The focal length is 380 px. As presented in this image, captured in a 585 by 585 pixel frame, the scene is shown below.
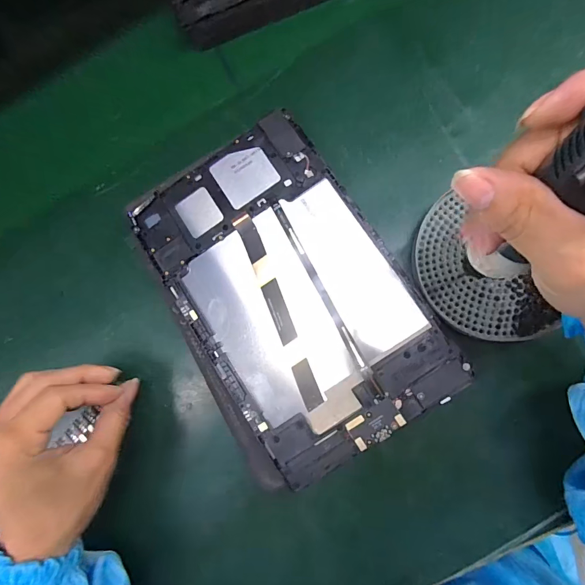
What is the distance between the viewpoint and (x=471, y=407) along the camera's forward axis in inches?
10.61

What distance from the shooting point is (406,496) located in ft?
0.88

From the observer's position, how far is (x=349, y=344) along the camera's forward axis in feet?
0.87

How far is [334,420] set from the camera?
0.26 metres

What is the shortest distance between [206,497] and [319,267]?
0.20 metres

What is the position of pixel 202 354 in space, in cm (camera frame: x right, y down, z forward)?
(-6.7, 4.6, 28.3)

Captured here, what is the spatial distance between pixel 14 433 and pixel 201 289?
0.14 m

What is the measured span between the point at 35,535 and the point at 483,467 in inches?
11.11

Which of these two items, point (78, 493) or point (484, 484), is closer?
point (78, 493)

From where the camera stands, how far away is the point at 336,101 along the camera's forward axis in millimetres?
305

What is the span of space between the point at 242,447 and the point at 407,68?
313 mm

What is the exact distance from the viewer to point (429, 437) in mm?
269

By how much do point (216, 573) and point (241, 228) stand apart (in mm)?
262

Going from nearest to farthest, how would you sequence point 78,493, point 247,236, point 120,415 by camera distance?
point 78,493, point 120,415, point 247,236

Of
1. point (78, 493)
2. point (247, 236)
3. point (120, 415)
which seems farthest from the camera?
point (247, 236)

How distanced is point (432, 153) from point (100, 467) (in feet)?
1.02

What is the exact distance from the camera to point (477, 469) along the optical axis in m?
0.26

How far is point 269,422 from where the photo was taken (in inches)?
10.58

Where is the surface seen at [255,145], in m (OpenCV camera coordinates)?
(-0.029, -0.112, 0.297)

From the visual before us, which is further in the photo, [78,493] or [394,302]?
[394,302]

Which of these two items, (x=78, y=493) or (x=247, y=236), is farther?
(x=247, y=236)

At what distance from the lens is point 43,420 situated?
21.3 centimetres

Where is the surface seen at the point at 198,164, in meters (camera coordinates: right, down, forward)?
(-0.074, -0.100, 0.302)
